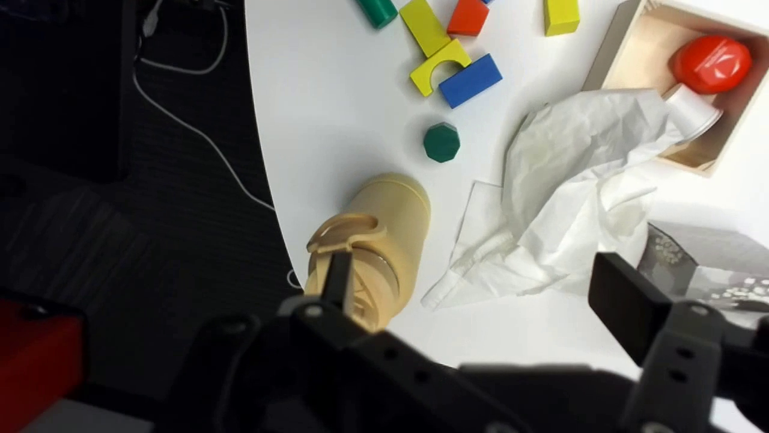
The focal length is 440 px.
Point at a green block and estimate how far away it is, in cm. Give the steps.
Position in the image: (441, 136)
Edge pixels: (435, 124), (447, 161)
Span in the image = sqrt((447 - 435)^2 + (161 - 124)^2) = 39 px
Real span ≈ 4.2 cm
Distance from the camera = focal length * real span / span in the image = 440 * 4.2 / 39 = 47.4 cm
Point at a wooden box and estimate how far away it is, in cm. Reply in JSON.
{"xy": [652, 27], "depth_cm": 45.6}
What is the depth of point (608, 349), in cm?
59.3
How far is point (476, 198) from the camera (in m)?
0.546
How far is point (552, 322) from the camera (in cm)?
59.0
